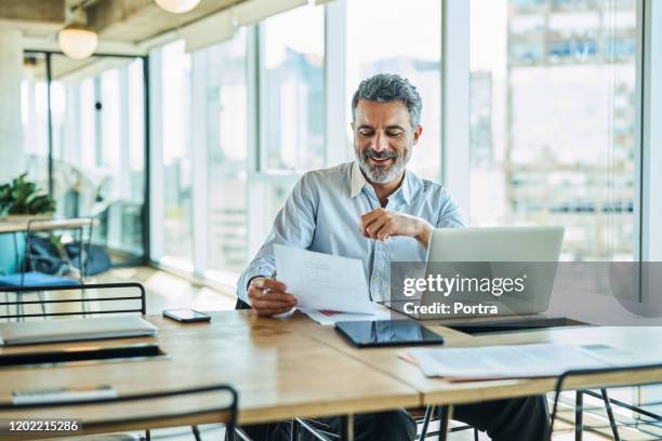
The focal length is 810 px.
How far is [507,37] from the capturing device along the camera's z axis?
16.3 feet

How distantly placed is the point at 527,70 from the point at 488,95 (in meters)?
2.11

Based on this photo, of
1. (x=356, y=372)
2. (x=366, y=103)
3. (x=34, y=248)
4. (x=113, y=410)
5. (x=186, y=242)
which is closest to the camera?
(x=113, y=410)

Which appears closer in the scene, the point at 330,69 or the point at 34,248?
the point at 330,69

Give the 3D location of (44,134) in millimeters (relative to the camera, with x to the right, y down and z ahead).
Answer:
(-3372, -1014, 9586)

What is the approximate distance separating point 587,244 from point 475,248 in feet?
8.98

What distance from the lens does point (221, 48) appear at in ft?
27.0

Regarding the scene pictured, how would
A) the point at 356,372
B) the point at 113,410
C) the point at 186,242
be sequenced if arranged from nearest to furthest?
the point at 113,410 → the point at 356,372 → the point at 186,242

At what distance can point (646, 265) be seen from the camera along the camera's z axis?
3344 mm

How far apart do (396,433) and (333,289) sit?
1.38 feet

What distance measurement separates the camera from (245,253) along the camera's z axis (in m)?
7.59

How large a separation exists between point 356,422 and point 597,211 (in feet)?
8.10

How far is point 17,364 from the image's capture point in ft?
5.69

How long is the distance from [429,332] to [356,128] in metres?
0.96

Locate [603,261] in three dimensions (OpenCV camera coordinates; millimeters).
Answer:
(1248, 186, 3730)

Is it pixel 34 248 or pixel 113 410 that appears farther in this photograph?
pixel 34 248

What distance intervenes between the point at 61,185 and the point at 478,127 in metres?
6.38

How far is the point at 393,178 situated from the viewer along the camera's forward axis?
2.79 m

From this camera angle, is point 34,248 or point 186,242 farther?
point 186,242

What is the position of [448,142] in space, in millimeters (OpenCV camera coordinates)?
(627, -419, 4344)

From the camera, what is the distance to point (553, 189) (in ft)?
29.6

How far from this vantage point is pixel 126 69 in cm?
1005

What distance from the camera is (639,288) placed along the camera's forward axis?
3.39m
